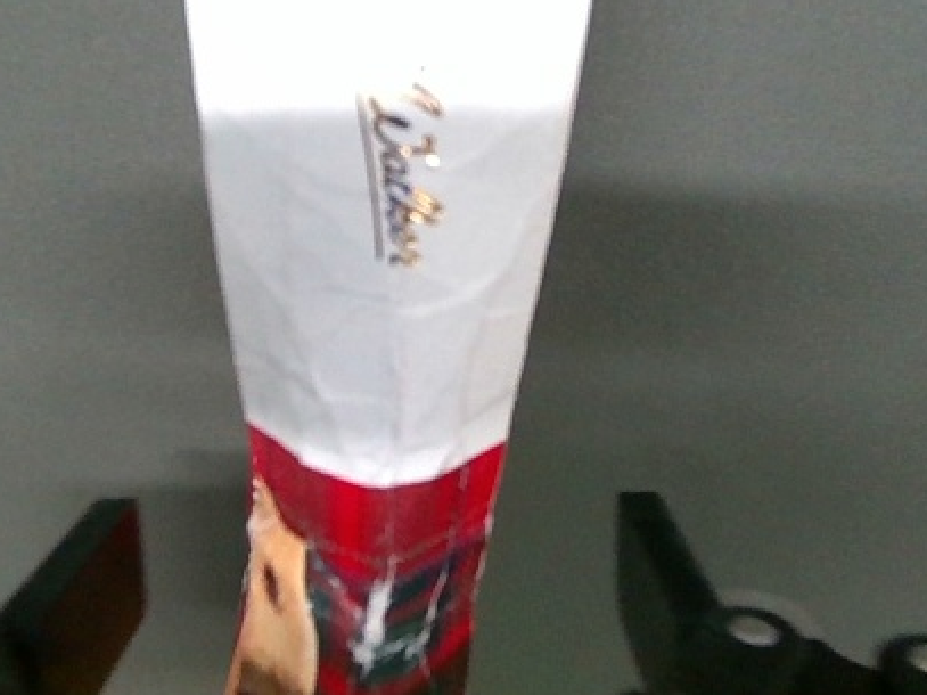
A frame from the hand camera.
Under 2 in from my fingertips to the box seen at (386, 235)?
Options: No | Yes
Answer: No
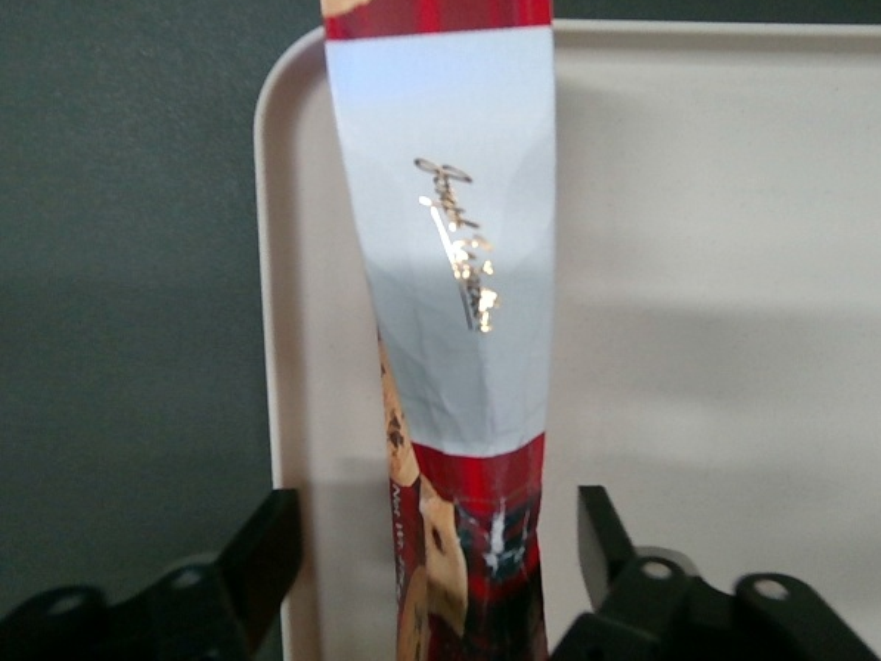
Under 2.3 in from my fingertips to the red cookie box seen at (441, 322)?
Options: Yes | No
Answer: No
